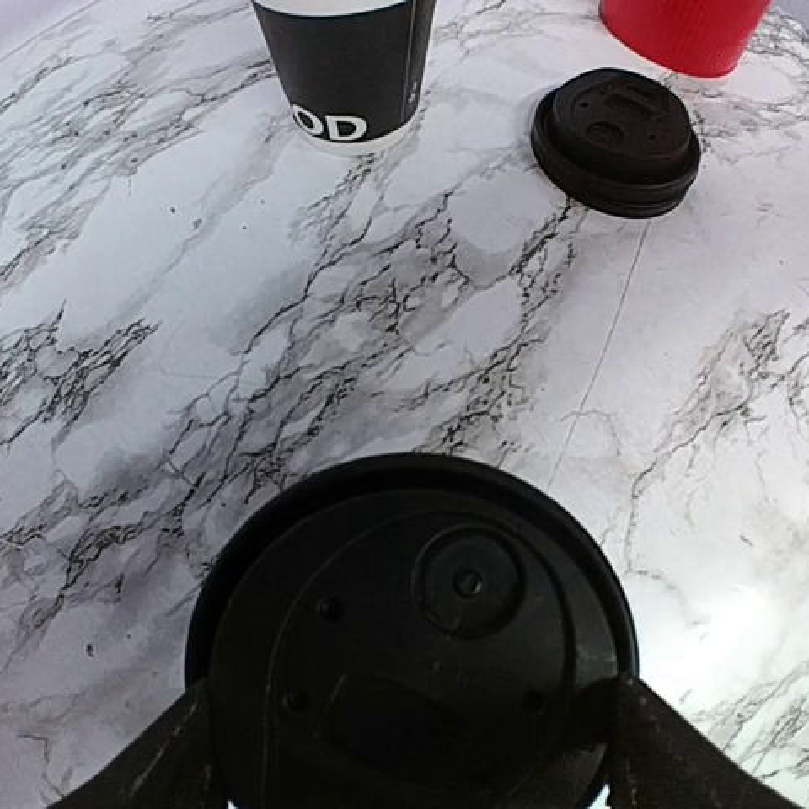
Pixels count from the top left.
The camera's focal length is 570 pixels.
The camera is separated from the cup at pixel column 351, row 58 by 20 centimeters.
Relative to the gripper, the black lid at pixel column 616, row 144 is on the right.
The black lid at pixel column 616, row 144 appears at a camera distance of 24 centimeters.
The cup at pixel column 351, row 58 is positioned to the gripper's left.
The tool-frame vertical offset from the gripper line to the black lid at pixel column 616, row 144 comes out to 11 centimeters up.
For the arm to point straight at the cup at pixel column 351, row 58, its up/down shift in the gripper's own frame is 14 centimeters up.
